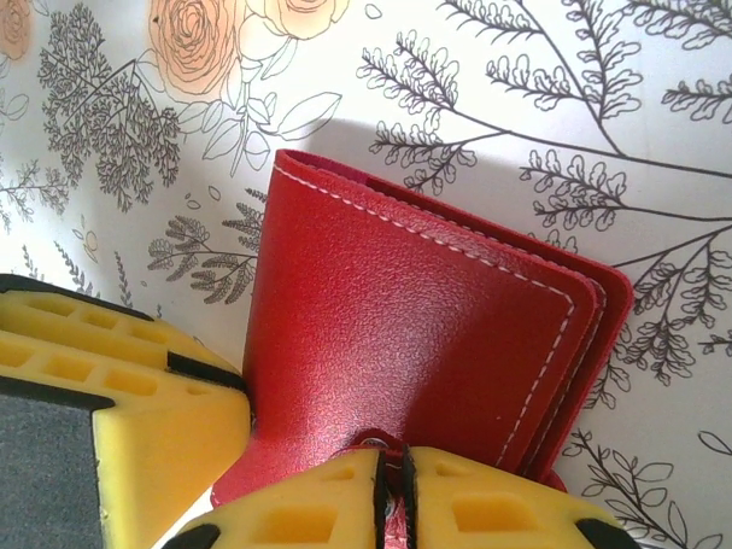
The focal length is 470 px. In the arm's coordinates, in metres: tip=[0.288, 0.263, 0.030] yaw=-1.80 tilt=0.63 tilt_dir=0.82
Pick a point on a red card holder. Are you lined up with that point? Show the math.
Red card holder: at (416, 322)
Going straight down, the gripper lands at: (397, 466)
Gap right in the picture ≈ 0.004 m
Gap up in the picture ≈ 0.031 m
Picture right, in the arm's axes = (cos(yaw), sin(yaw)) = (cos(-1.80), sin(-1.80)) = (-0.227, -0.974)
Picture up, in the arm's axes = (-sin(yaw), cos(yaw)) = (0.974, -0.227)
Move = gap right × picture right + gap up × picture up = 0.004 × (-0.227, -0.974) + 0.031 × (0.974, -0.227) = (0.029, -0.011) m
New position = tip + move = (0.288, 0.263) + (0.029, -0.011) = (0.317, 0.252) m
Distance to move = √(0.029² + (-0.011)²) = 0.031 m
Lined up (within 0.02 m)? 0.031 ≥ 0.02, so no
